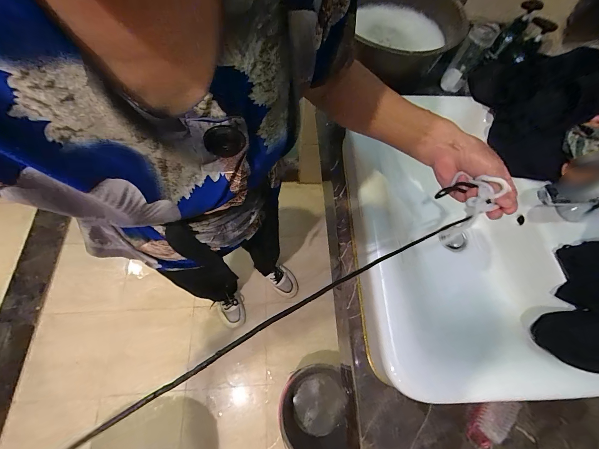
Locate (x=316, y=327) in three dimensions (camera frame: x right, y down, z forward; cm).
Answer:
(6.7, 40.8, 106.4)

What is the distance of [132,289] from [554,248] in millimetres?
1330

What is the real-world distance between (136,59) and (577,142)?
1.914ft

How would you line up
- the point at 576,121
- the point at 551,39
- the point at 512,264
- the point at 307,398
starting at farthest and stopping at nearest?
the point at 307,398 > the point at 551,39 > the point at 512,264 > the point at 576,121

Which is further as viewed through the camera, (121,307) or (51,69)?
(121,307)

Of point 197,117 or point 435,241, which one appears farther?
point 435,241

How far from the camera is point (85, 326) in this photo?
1067 mm

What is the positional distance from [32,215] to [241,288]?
1028 millimetres

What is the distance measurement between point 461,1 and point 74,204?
0.777 meters

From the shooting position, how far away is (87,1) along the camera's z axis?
0.146 m

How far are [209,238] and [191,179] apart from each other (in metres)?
0.132

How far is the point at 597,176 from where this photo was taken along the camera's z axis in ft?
1.299

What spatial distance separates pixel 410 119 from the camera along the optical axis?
14.36 inches

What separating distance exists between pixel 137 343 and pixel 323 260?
0.809 meters

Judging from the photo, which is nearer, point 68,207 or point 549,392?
point 68,207

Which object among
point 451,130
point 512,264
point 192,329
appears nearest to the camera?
point 451,130

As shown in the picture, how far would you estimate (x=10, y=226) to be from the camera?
3.883 ft

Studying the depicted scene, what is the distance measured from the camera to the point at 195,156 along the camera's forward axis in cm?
25.8

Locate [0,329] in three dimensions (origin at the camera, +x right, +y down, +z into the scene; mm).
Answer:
(-1122, 393, 1007)

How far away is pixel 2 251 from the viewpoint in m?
1.139

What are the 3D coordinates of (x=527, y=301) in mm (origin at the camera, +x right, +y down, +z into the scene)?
(396, 134, 466)

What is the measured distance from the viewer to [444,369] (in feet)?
1.229

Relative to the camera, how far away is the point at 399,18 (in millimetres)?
582
